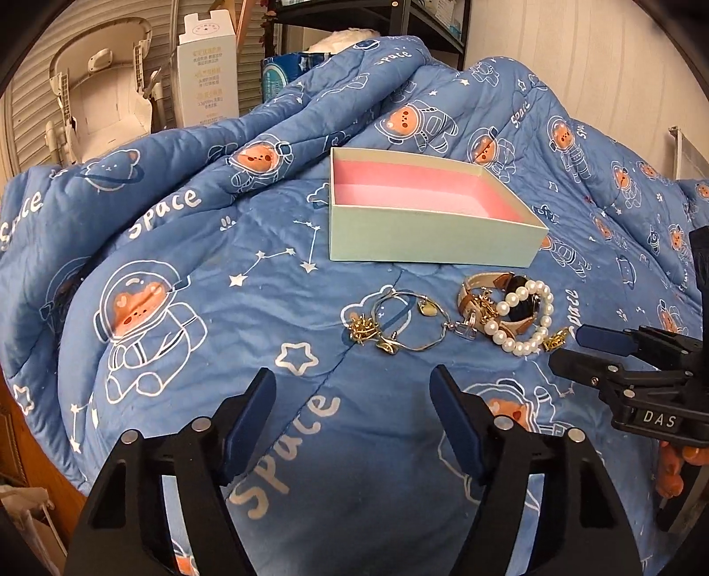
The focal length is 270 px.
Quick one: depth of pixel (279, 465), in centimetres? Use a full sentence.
Pixel (279, 465) appears at a camera distance of 10.2 centimetres.
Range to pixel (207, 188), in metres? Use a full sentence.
Pixel (207, 188) sits 0.211 metres from the camera.
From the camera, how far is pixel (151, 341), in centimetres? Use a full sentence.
Measured from the camera, pixel (151, 341) is 12.7 centimetres away.
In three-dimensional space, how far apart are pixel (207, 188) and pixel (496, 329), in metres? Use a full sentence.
Measured in 3D, the distance from pixel (207, 188) to pixel (496, 329) is 0.265 metres.
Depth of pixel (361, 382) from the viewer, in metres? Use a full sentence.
Pixel (361, 382) lies at roughly 0.142 metres from the camera.
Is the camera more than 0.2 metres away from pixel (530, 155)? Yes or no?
Yes
